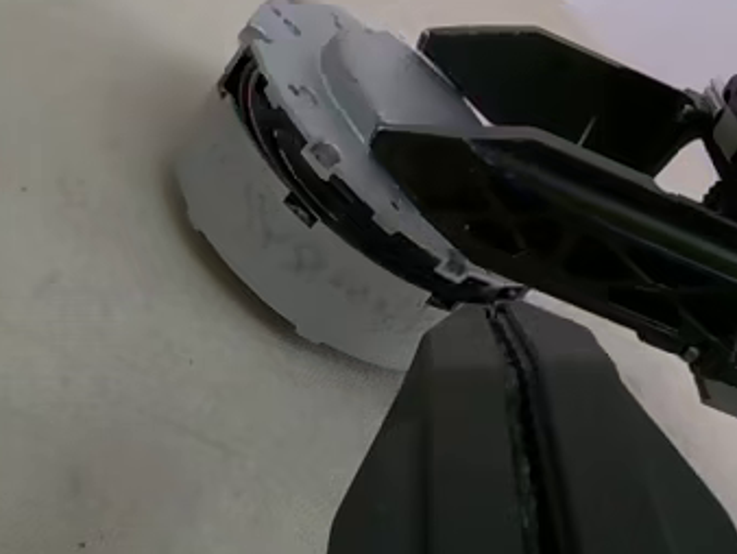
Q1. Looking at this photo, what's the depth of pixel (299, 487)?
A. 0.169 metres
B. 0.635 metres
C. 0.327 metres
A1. A

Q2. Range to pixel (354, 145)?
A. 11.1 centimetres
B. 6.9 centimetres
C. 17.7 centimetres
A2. C

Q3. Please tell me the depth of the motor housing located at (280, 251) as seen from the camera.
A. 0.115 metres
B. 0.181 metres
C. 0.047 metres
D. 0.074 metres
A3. B

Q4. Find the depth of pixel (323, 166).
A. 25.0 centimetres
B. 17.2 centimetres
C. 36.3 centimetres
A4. B

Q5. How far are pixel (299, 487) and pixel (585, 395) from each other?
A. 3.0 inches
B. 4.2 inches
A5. B

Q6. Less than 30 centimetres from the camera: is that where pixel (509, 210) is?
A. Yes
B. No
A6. A

